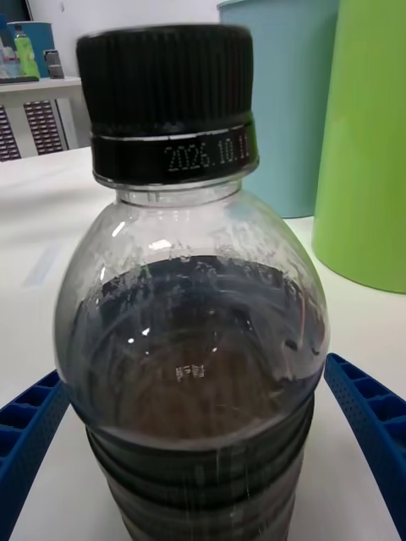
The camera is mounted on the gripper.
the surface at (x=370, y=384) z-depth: 12.4 cm
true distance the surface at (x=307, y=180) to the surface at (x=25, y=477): 37.2 cm
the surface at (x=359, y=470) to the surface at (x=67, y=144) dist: 313.4 cm
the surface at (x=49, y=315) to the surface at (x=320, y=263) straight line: 25.2 cm
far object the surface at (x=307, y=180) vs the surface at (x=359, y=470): the surface at (x=307, y=180)
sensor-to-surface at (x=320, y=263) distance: 32.4 cm
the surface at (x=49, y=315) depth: 28.1 cm
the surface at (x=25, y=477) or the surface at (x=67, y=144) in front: the surface at (x=25, y=477)
